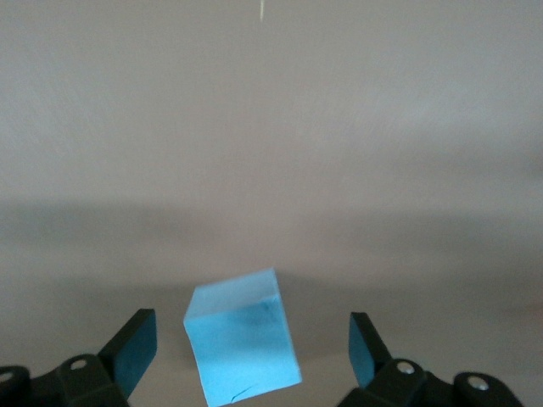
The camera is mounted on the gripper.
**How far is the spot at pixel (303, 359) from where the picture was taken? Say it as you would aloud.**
Twenty-five centimetres

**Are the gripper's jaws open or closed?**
The gripper is open.

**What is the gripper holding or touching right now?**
Nothing

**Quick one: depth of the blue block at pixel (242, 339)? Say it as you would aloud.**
Eighteen centimetres

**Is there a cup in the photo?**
No, there isn't

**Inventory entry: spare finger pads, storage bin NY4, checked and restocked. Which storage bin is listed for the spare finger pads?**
The spare finger pads are listed in storage bin NY4.

